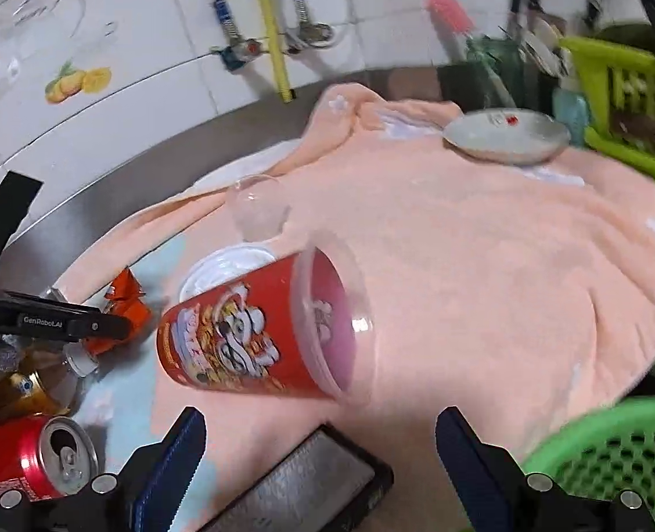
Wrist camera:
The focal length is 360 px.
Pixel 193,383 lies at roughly 0.195 metres from the camera.
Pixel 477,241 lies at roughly 0.278 metres from the camera.
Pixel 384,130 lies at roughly 0.605 metres from the camera.
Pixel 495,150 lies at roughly 0.402 metres from the camera.
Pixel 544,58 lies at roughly 0.436 metres from the camera.
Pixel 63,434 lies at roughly 0.159 metres from the camera.
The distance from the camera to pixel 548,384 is 0.167 metres.
